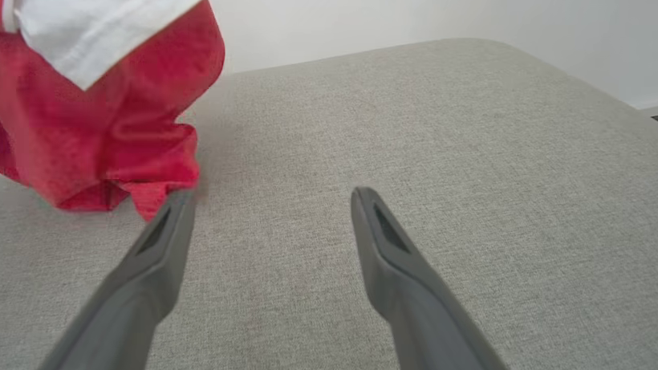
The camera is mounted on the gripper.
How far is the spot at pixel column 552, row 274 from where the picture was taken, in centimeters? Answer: Its depth is about 22.1 centimeters.
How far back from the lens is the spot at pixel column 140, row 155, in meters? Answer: Depth: 0.228 meters.
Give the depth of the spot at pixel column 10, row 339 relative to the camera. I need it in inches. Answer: It's about 7.7 inches away.
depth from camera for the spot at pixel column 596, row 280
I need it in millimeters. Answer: Its depth is about 218 millimeters.
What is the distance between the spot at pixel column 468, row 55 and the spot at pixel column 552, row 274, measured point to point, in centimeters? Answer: Straight line: 31.5 centimeters.
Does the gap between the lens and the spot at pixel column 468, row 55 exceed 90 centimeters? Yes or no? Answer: no
